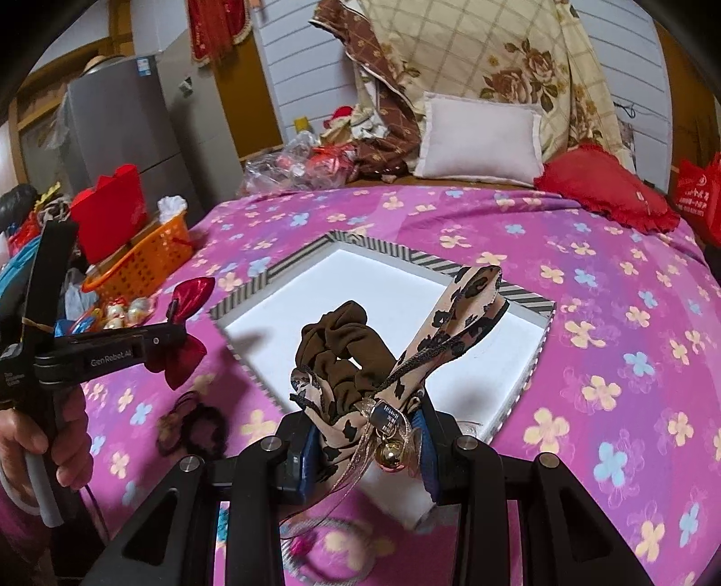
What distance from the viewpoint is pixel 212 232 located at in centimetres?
66.5

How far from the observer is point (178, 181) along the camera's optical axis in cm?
109.1

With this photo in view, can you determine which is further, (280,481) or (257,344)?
(257,344)

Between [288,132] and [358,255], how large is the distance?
110.9 cm

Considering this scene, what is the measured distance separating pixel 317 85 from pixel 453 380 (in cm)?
128.1

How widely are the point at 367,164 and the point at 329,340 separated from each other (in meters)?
0.850

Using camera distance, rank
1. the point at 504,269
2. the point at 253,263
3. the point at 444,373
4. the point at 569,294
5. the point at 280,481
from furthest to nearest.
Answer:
the point at 253,263
the point at 504,269
the point at 569,294
the point at 444,373
the point at 280,481

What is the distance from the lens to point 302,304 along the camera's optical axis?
347 mm

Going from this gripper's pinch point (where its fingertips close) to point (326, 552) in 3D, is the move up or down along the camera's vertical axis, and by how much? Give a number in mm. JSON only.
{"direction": "down", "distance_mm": 124}

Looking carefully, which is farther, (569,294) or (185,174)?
(185,174)

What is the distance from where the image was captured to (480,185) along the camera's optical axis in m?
0.683

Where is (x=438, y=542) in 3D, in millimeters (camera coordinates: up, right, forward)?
(-147, 50, 136)

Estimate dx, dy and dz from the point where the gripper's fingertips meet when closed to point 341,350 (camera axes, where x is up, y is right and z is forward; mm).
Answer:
(22, -11, 7)

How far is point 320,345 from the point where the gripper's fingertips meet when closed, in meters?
0.035

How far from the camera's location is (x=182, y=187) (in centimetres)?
112.6

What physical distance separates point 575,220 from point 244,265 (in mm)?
628

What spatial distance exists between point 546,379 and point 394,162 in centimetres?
80.6

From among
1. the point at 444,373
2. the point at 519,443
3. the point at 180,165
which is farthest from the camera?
the point at 180,165

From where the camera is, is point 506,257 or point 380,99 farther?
point 380,99

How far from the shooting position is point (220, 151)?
1.268 m

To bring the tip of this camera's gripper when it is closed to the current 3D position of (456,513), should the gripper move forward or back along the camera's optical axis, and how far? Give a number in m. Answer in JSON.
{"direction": "forward", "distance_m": 0.019}

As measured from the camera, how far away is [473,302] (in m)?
0.103

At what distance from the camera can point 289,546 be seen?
0.131 m

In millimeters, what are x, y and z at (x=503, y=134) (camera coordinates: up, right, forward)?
(579, 439, 640)

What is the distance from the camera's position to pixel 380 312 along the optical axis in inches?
12.13

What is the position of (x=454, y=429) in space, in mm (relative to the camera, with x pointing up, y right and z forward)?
(-37, 31, 86)

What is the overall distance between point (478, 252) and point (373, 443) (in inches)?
13.58
